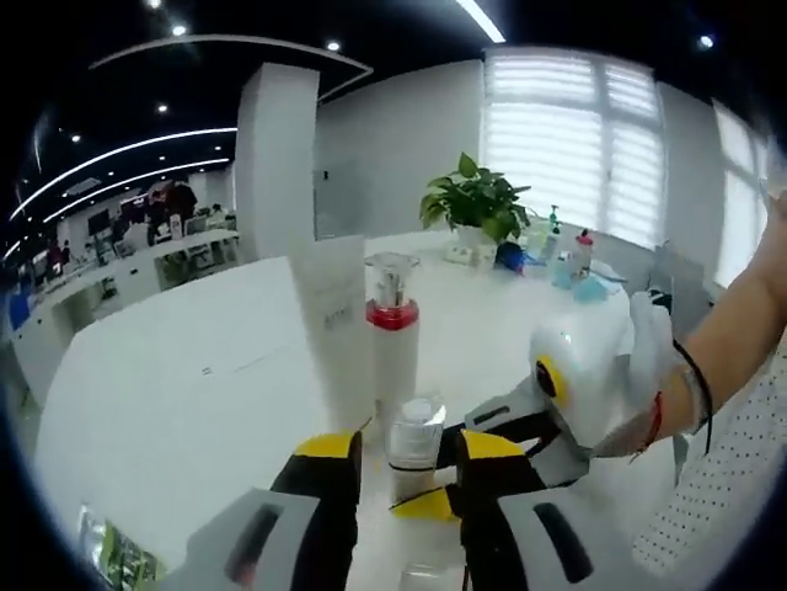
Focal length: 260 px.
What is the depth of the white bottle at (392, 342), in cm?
20.9
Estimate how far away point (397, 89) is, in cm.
201.5
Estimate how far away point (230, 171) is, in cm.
381.0
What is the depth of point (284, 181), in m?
2.14
